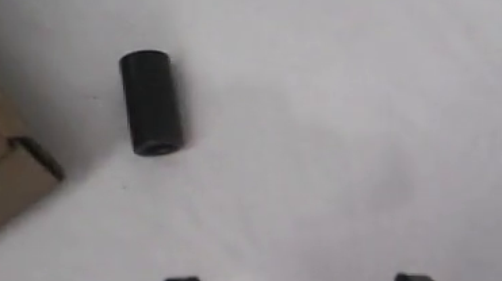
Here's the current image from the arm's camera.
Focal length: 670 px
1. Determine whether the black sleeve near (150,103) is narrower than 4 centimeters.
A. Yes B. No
A
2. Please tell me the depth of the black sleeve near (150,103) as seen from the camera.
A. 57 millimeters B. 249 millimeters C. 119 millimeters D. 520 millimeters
B
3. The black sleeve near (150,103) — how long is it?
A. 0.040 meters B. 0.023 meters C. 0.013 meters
A
